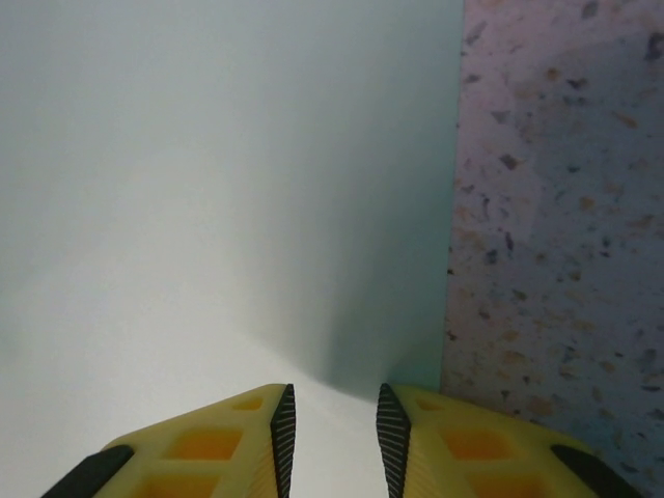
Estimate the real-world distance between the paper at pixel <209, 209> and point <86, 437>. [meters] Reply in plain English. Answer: Best guess: 0.149 meters.
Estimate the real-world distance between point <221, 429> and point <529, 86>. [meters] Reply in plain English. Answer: Best guess: 0.075 meters.
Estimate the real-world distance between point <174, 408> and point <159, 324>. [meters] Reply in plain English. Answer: Best guess: 0.032 meters.
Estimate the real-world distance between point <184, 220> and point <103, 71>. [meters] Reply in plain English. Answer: Best guess: 0.048 meters.
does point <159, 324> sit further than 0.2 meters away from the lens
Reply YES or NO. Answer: NO.
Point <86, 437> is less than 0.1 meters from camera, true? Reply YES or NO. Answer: NO.
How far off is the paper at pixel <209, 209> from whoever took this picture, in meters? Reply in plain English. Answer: Roughly 0.105 meters.
